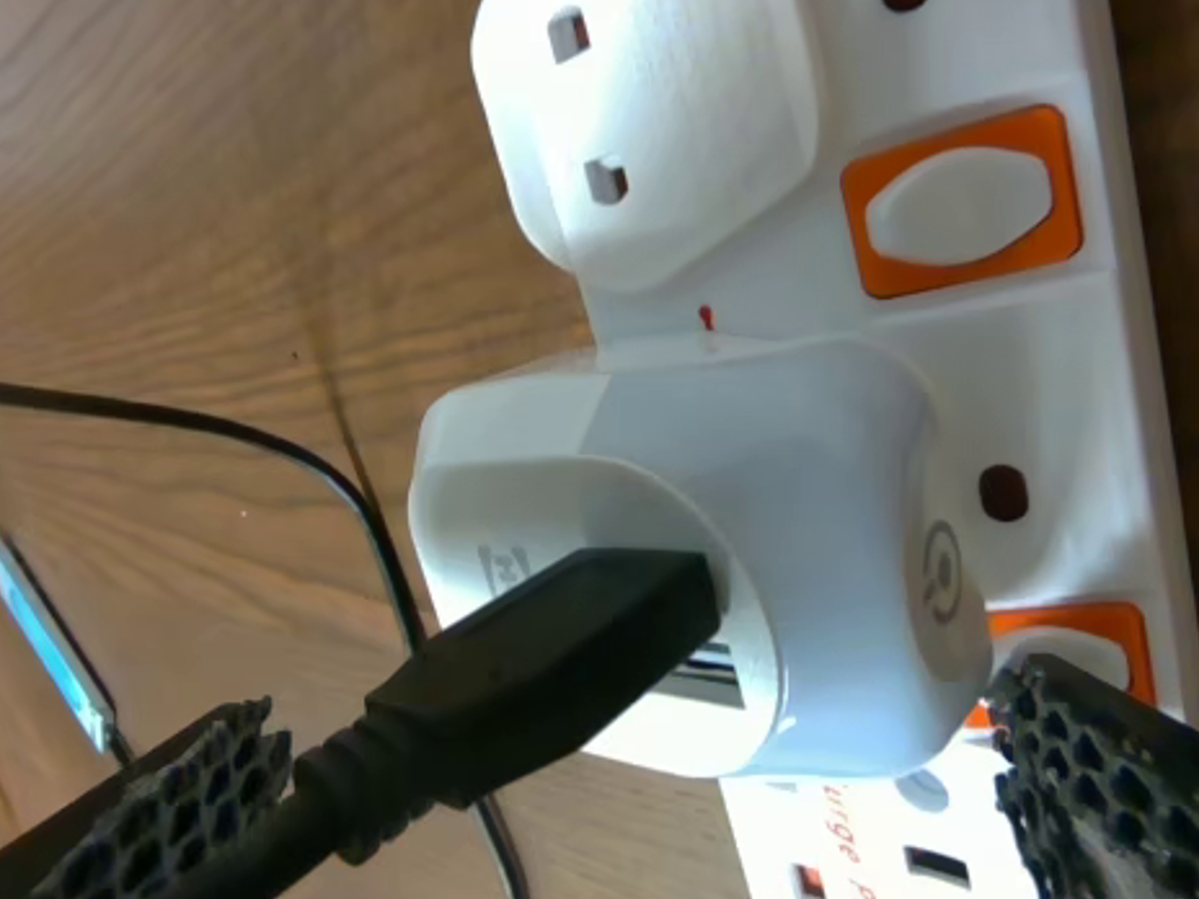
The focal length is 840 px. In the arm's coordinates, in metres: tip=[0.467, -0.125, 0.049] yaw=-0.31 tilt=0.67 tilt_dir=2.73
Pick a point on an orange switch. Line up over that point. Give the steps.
Orange switch: at (954, 158)
Spot straight below the gripper: (607, 742)
Gap right in the picture ≈ 0.019 m
Gap up in the picture ≈ 0.063 m
Picture right, in the arm's axes = (cos(yaw), sin(yaw)) = (cos(-0.31), sin(-0.31)) = (0.952, -0.305)
Picture up, in the arm's axes = (-sin(yaw), cos(yaw)) = (0.305, 0.952)
Move = gap right × picture right + gap up × picture up = 0.019 × (0.952, -0.305) + 0.063 × (0.305, 0.952) = (0.037, 0.054) m
Goal = tip + move = (0.467, -0.125) + (0.037, 0.054) = (0.504, -0.071) m
Distance to move = √(0.037² + 0.054²) = 0.065 m
Lined up to begin with (within 0.02 m)? 0.065 ≥ 0.02, so no
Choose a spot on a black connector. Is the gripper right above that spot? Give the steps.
Black connector: at (528, 675)
Spot straight below the gripper: (607, 742)
Gap right in the picture ≈ 0.011 m (as if seen from straight overhead; perspective puts the point's pixel left of the landing spot)
Gap up in the picture ≈ 0.028 m
Picture right, in the arm's axes = (cos(yaw), sin(yaw)) = (cos(-0.31), sin(-0.31)) = (0.952, -0.305)
Picture up, in the arm's axes = (-sin(yaw), cos(yaw)) = (0.305, 0.952)
Move = gap right × picture right + gap up × picture up = 0.011 × (0.952, -0.305) + 0.028 × (0.305, 0.952) = (0.019, 0.023) m
Goal = tip + move = (0.467, -0.125) + (0.019, 0.023) = (0.486, -0.102) m
Distance to move = √(0.019² + 0.023²) = 0.030 m
Lined up (within 0.02 m)? 0.030 ≥ 0.02, so no
